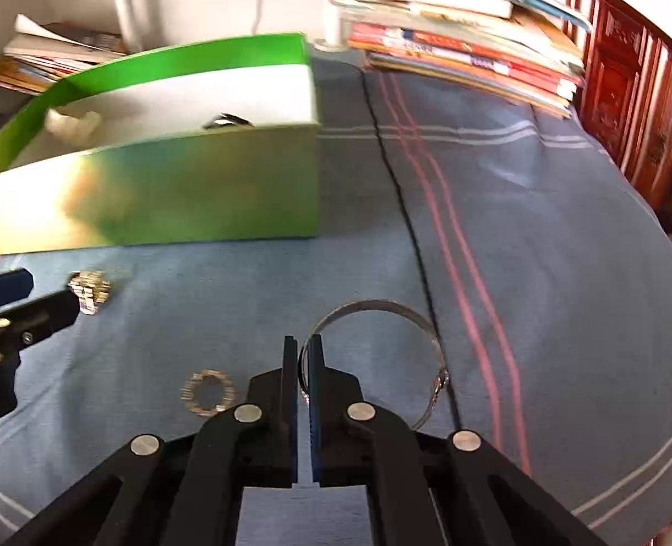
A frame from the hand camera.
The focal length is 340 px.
Question: farther from camera: the spot at pixel column 176, row 89 or the spot at pixel column 129, row 162?
Answer: spot at pixel column 176, row 89

Question: Checking: how far is the spot at pixel column 267, row 312 from my camera right now? Measure in cm. Number only.
Answer: 16.5

Question: Depth-wise, the spot at pixel column 292, row 267 or the spot at pixel column 258, row 491: which comes first?
Answer: spot at pixel column 258, row 491

Question: So how far away from us is the spot at pixel column 360, row 203 in this picture? Measure in cm. Number only.
Answer: 21.6

